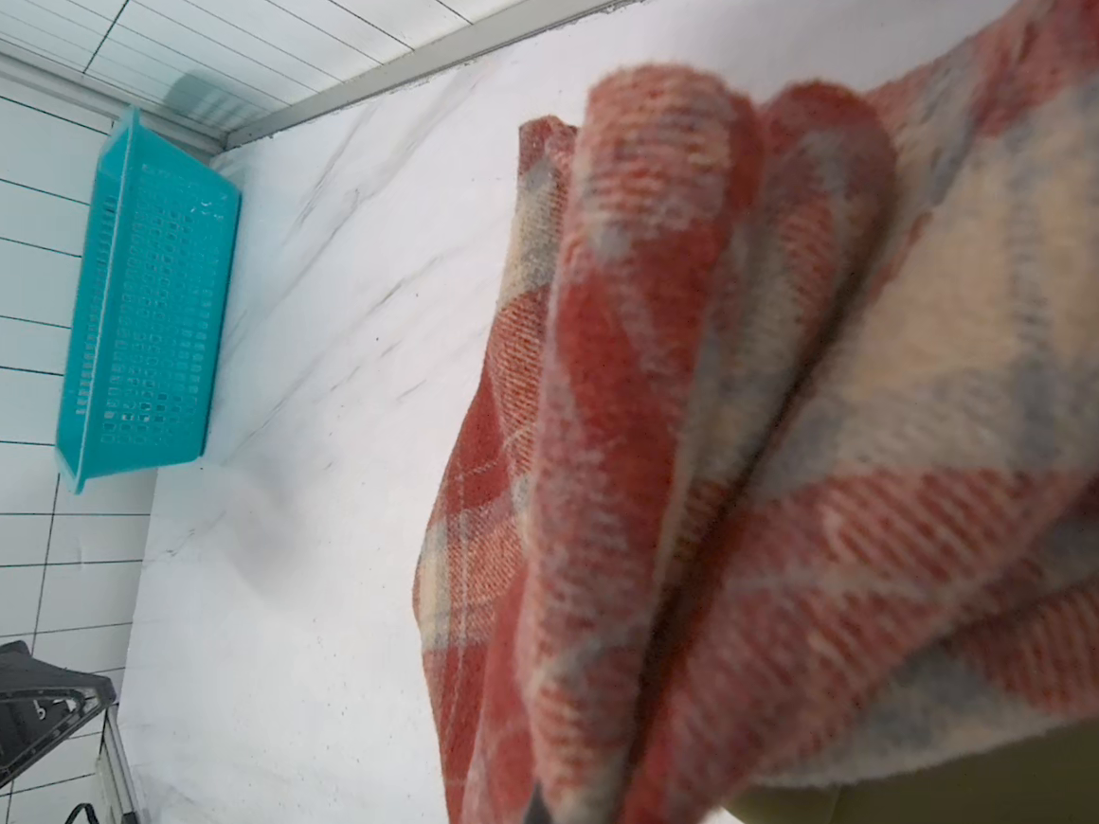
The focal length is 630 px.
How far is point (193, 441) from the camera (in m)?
0.667
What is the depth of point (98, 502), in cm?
81.2
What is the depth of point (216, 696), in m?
0.561
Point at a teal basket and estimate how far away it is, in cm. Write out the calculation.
Position in the image: (163, 205)
Edges: (125, 471), (173, 146)
Apparent span = sqrt((173 - 125)^2 + (471 - 146)^2) = 329 px
Actual span ≈ 30.0 cm
Distance from the camera = focal length * actual span / apparent span = 630 * 30.0 / 329 = 57.4 cm
